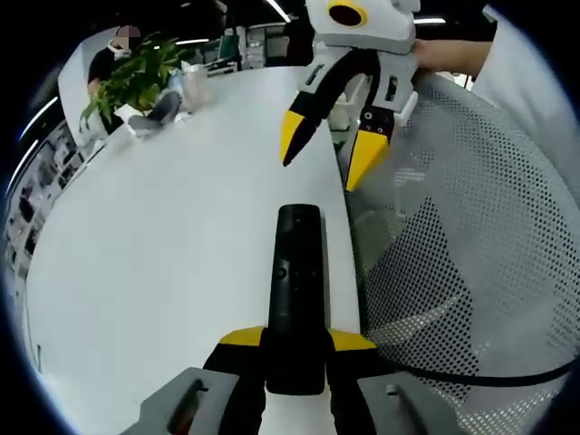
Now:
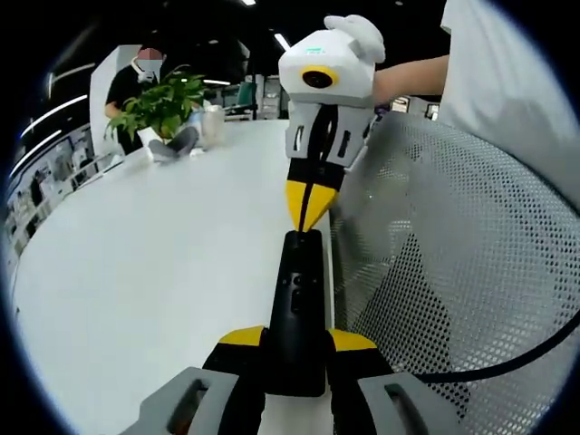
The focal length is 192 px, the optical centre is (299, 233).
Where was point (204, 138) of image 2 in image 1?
[187, 100]
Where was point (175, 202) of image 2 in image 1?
[165, 179]
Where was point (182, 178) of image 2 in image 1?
[169, 150]
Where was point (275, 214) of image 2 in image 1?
[276, 179]
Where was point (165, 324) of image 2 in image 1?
[182, 327]
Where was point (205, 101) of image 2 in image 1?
[183, 63]
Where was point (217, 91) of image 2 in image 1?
[196, 49]
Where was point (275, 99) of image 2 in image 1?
[259, 47]
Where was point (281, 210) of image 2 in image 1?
[283, 173]
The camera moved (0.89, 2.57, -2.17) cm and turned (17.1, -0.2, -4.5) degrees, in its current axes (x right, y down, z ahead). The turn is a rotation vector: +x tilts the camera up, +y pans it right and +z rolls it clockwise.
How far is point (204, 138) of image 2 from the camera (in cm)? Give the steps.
Same point in image 1: (187, 100)
Lens distortion: too large to triangulate
Depth by eye ~ 50.1 cm
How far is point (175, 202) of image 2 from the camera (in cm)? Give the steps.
Same point in image 1: (165, 179)
Lens distortion: too large to triangulate
Depth by eye ~ 26.4 cm
